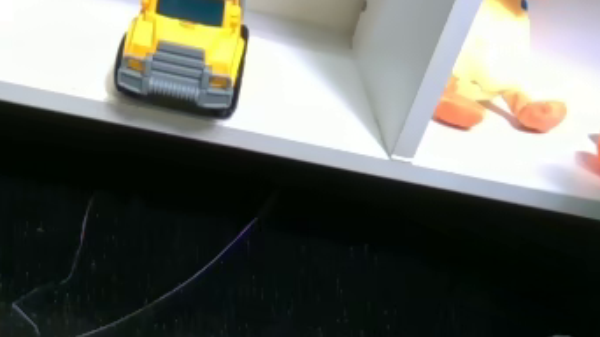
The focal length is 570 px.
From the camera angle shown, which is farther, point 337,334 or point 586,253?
point 586,253

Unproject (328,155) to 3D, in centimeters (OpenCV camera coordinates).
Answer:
(1.4, -0.7, 30.1)

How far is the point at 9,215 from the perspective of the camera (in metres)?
0.33

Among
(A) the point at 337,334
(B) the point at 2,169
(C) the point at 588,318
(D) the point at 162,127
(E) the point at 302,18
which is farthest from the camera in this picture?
(E) the point at 302,18

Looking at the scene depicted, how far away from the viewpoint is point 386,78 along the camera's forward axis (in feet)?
1.12

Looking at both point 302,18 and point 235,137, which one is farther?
point 302,18

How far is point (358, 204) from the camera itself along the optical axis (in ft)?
1.48

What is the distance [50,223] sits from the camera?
0.33 metres

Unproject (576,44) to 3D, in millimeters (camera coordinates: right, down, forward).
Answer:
(201, -90, 452)

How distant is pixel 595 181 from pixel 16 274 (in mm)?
326

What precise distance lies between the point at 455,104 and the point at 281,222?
0.449 ft

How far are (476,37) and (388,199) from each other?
14.6 centimetres

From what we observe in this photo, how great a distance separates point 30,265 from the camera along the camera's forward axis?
0.974 ft

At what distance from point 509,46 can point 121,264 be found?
27.2 cm

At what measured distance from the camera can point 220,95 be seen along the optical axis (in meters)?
0.27

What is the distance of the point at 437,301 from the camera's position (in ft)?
1.24

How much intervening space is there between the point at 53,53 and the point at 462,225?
329mm

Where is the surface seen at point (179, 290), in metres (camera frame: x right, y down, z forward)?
(-0.069, 0.070, 0.317)

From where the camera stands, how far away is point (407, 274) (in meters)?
0.39

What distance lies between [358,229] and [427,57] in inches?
6.63

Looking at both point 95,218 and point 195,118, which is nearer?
point 195,118

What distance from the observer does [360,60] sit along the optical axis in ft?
1.34

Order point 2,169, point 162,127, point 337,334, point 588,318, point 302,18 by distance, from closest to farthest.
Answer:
point 162,127
point 337,334
point 2,169
point 588,318
point 302,18
